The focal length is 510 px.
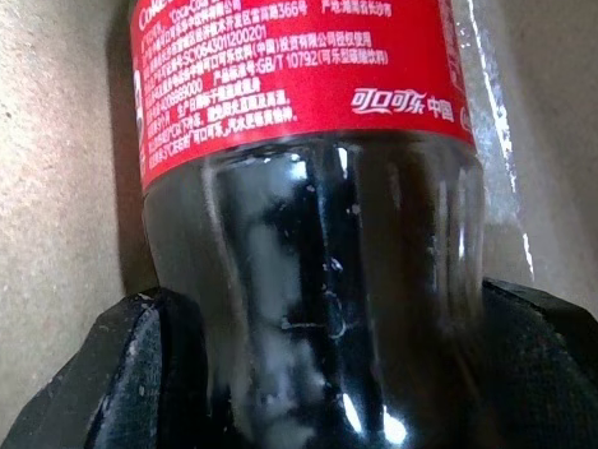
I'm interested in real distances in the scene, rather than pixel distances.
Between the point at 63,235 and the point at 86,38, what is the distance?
0.045m

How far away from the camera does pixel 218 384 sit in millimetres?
77

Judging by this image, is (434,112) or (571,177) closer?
(434,112)

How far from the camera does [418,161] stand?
81mm

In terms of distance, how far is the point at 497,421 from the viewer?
0.085 meters

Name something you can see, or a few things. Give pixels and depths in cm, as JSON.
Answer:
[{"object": "cola bottle", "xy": [320, 264], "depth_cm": 7.6}]

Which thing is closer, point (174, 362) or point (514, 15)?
point (174, 362)

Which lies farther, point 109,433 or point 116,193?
point 116,193

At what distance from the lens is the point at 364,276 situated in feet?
0.254

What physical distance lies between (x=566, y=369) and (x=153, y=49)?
82 millimetres

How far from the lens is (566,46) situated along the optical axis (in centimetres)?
13.4

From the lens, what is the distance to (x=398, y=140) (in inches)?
3.14

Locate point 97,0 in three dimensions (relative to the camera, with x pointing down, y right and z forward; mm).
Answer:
(-50, -45, 112)

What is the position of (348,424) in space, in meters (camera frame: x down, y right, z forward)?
(0.029, 0.007, 0.072)

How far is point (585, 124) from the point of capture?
13.0cm

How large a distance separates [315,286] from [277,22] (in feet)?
0.134

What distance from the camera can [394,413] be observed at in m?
0.073
